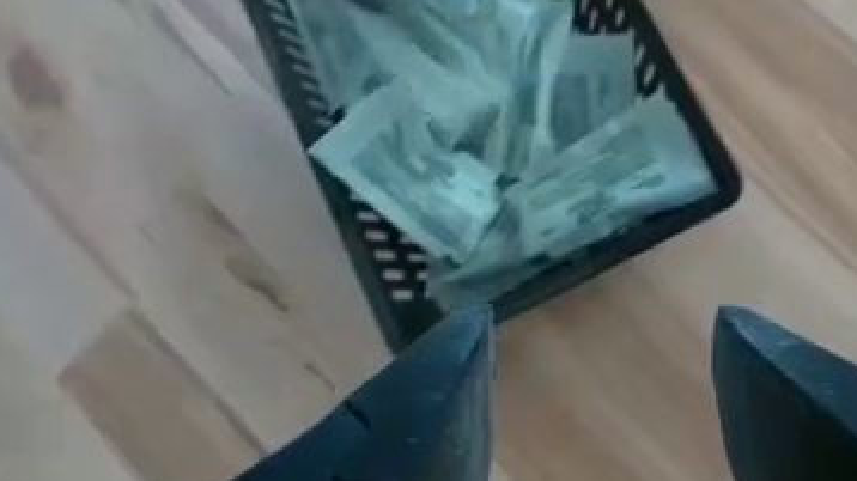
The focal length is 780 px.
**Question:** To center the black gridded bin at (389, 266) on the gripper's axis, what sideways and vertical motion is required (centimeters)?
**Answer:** Move the gripper 5.8 centimeters to the left and 4.9 centimeters down.

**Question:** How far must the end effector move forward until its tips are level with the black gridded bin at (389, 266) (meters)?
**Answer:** Around 0.123 meters forward.

